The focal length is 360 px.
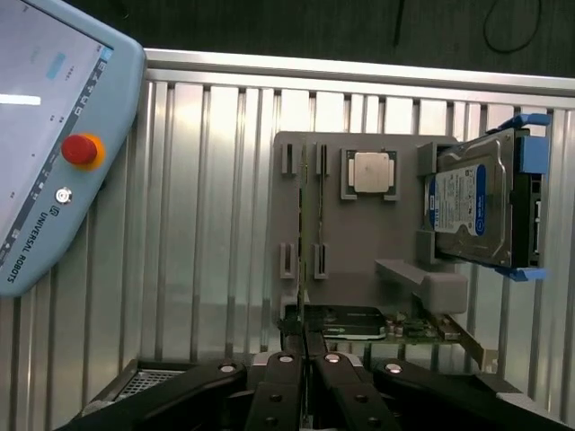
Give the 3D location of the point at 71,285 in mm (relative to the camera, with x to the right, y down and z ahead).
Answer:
(-241, 73, 393)

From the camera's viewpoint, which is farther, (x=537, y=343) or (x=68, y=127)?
(x=537, y=343)

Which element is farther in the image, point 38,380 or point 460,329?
point 38,380

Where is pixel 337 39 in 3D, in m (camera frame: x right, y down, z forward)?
(0.180, -0.638, 1.248)

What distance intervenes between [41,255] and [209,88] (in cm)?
24.9

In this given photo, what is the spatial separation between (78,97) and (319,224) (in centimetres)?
28.2

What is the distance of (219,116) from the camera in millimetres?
397

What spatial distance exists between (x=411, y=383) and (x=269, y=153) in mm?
333

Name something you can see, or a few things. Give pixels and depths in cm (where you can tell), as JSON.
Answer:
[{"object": "ram", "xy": [302, 224]}, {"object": "teach pendant", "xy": [54, 135], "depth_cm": 35.7}, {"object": "holder", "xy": [359, 242], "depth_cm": 39.6}, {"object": "blue label", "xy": [472, 211], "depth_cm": 29.8}]

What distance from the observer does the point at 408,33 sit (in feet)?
4.14

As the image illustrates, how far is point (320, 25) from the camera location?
124.5cm

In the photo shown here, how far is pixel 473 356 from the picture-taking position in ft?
0.97

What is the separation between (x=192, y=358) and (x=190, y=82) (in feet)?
1.02

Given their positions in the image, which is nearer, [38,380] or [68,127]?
[68,127]

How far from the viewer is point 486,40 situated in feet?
4.20

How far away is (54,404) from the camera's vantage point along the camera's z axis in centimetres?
39.2

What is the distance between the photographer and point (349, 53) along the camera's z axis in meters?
1.25

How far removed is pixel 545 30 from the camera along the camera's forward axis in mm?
1297
